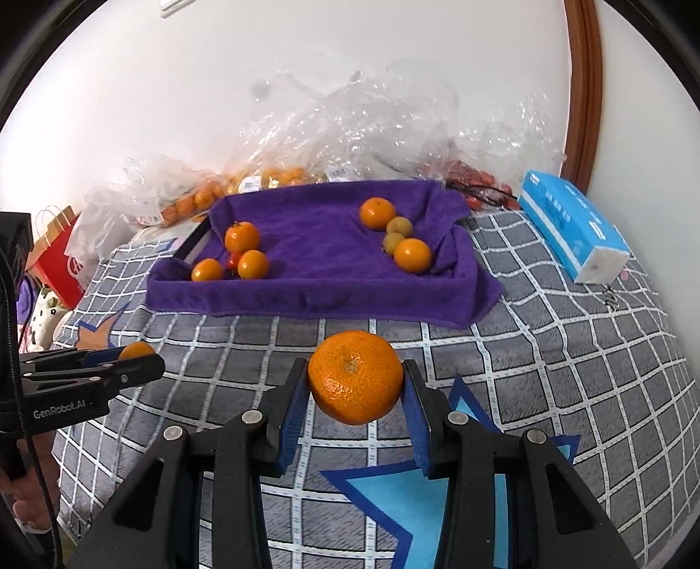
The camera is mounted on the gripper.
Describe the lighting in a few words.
Bright and fairly even indoor light

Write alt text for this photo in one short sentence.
A black gripper holds an orange fruit above a table with a grid-patterned cloth, with more fruit on purple fabric behind it.

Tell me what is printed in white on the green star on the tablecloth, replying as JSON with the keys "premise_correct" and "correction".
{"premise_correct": false, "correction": "The star in the foreground is light blue with a dark blue border, not green, and no white print is visible on it."}

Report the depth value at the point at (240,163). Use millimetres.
410

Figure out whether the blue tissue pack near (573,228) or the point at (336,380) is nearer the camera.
point at (336,380)

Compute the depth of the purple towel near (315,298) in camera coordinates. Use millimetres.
216

